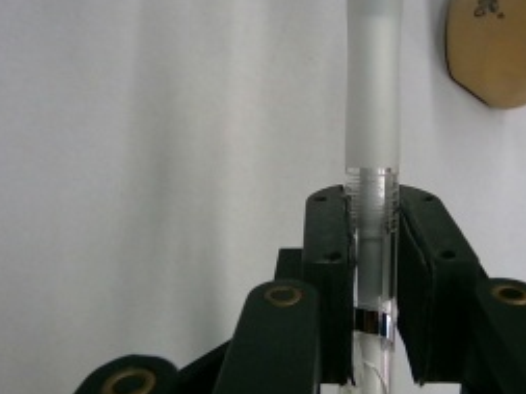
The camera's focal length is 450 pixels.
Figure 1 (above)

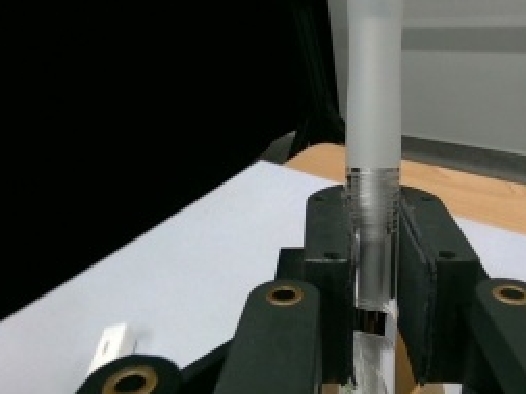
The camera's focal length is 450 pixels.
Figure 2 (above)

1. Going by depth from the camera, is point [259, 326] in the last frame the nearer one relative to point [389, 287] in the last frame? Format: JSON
{"answer": true}
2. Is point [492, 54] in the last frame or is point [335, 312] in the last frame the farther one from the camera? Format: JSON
{"answer": "point [492, 54] in the last frame"}
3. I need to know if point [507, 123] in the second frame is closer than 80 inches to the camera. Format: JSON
{"answer": true}
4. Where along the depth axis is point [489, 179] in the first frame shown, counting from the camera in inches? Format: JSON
{"answer_in": 9.7}
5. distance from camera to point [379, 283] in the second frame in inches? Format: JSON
{"answer_in": 3.4}
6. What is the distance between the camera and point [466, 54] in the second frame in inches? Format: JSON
{"answer_in": 52.0}
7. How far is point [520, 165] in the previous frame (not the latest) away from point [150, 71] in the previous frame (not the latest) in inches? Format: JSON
{"answer_in": 9.0}
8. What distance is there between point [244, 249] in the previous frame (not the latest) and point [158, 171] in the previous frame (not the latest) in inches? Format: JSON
{"answer_in": 1.6}
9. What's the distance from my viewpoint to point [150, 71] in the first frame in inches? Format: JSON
{"answer_in": 6.3}
